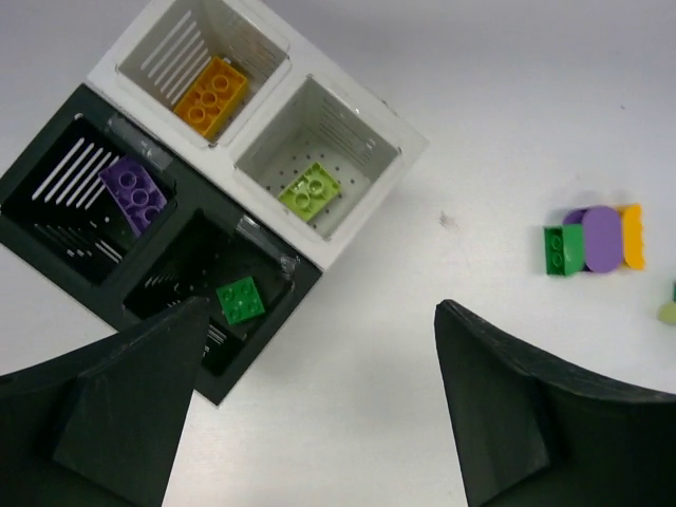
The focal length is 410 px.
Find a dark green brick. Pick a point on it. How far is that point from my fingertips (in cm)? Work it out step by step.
Where the fingertips would meet: pixel (318, 307), depth ≈ 14.9 cm
Dark green brick: pixel (242, 299), depth ≈ 34.0 cm
Forward = object depth − fingertip depth = 34.0 − 14.9 = 19.1 cm
Right of the fingertips ≈ -6.9 cm
Down from the fingertips ≈ 1.6 cm
Total distance = √(forward² + right² + down²) = √(19.1² + (-6.9)² + 1.6²) = 20.4 cm
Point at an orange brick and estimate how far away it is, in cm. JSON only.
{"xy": [211, 95], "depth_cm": 33.5}
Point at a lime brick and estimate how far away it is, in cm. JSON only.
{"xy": [310, 192], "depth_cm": 34.0}
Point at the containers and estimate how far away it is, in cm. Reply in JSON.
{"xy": [259, 100], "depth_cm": 25.3}
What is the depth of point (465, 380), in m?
0.114
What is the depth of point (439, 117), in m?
0.392
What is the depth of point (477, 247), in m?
0.397
